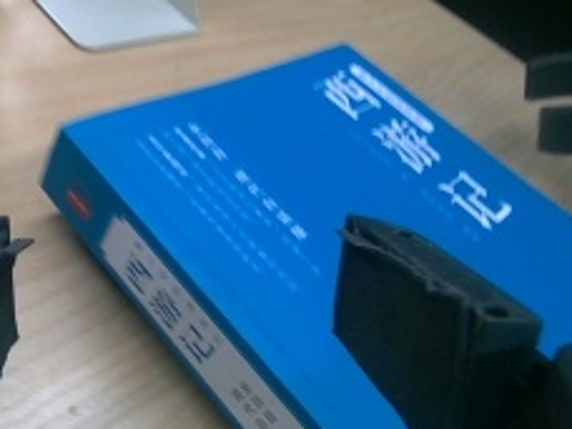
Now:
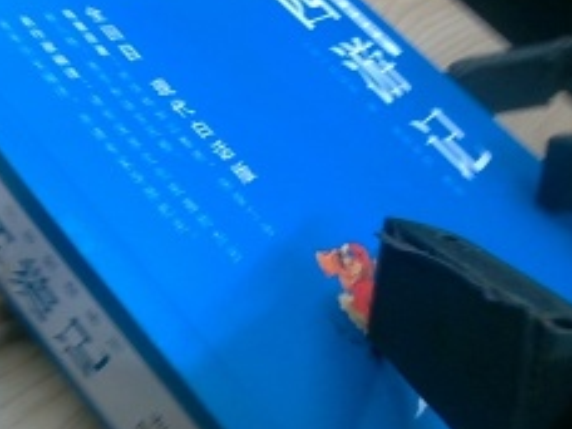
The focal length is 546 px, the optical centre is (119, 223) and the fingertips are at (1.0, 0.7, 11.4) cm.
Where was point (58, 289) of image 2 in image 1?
[182, 307]
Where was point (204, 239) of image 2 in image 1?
[272, 276]
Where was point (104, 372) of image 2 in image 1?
[210, 359]
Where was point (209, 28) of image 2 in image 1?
[276, 128]
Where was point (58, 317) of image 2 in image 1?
[182, 325]
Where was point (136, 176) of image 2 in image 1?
[227, 237]
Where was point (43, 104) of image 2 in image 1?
[167, 192]
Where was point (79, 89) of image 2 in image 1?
[188, 182]
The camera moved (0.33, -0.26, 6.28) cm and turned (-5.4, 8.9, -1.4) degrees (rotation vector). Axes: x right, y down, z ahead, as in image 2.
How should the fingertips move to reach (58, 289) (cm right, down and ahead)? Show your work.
Same point in image 1: (182, 307)
Lens distortion: small
Without the rotation = (182, 307) rotated by (5.4, -8.9, 1.4) degrees = (95, 255)
Shift in x = 95 - 58 = 37 px
Pixels from centre = 95 - 119 = -24 px
Depth = (focal length * move right - pixels from centre * move ahead) / shift = (546 * 0.33 - (-24) * 6.28) / 37 = (180.18 - (-150.72)) / 37 = 330.9 / 37 = 8.9 cm
Right of the camera = (x - centre x) * depth / focal length = (58 - 119) * 8.9 / 546 = -1.0 cm
Down from the camera = (y - centre y) * depth / focal length = (289 - 223) * 8.9 / 546 = 1.1 cm
Offset = (right, down, depth) - fingertips = (-1.0, 1.1, 8.9) - (1.0, 0.7, 11.4) = (-2.0, 0.4, -2.5) cm
Is that point where the fingertips would close? yes
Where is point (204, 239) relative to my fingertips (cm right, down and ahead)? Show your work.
Same point in image 1: (272, 276)
Lens distortion: small
Without the rotation = (272, 276) rotated by (5.4, -8.9, 1.4) degrees = (182, 226)
Shift in x = 182 - 204 = -22 px
Pixels from centre = 182 - 119 = 63 px
Depth = (focal length * move right - pixels from centre * move ahead) / shift = (546 * 0.33 - 63 * 6.28) / (-22) = (180.18 - 395.64) / (-22) = -215.46 / (-22) = 9.8 cm
Right of the camera = (x - centre x) * depth / focal length = (204 - 119) * 9.8 / 546 = 1.5 cm
Down from the camera = (y - centre y) * depth / focal length = (239 - 223) * 9.8 / 546 = 0.3 cm
Offset = (right, down, depth) - fingertips = (1.5, 0.3, 9.8) - (1.0, 0.7, 11.4) = (0.5, -0.4, -1.6) cm
Is that point where the fingertips would close? yes
